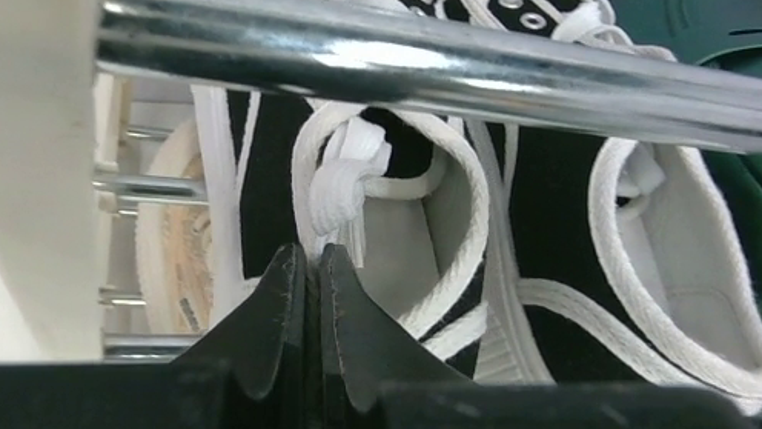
Would the sneaker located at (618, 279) have a smaller row number than the chrome bar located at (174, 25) in an image array where row 0 is the top? No.
Which of the chrome bar or the sneaker leaves more empty space between itself and the top of the image? The sneaker.
Were the chrome bar and the sneaker swapped, would the camera then see the chrome bar to the left or right of the sneaker? Right.
If a vertical line is drawn on the image halfway between the sneaker and the chrome bar, is the sneaker to its left or right? Right.
A robot ignoring depth compares the image sizes of the sneaker and the chrome bar. Would it overestimate or underestimate the true size of the sneaker relative to the chrome bar? Underestimate.
If the camera may only move in a straight line, which of the sneaker or the chrome bar is the shorter trip to bump? The chrome bar.
